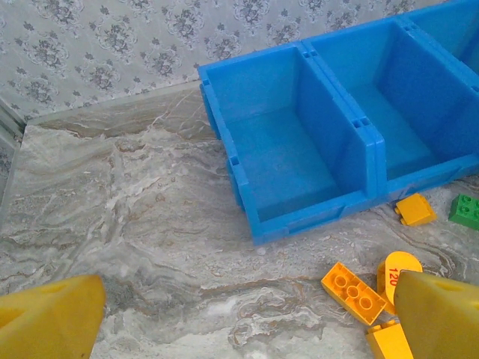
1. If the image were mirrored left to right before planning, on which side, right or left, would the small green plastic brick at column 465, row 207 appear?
left
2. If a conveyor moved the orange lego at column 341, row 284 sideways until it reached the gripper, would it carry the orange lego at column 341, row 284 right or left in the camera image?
left
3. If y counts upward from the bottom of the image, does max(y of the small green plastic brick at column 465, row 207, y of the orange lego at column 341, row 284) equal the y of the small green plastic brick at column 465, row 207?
yes
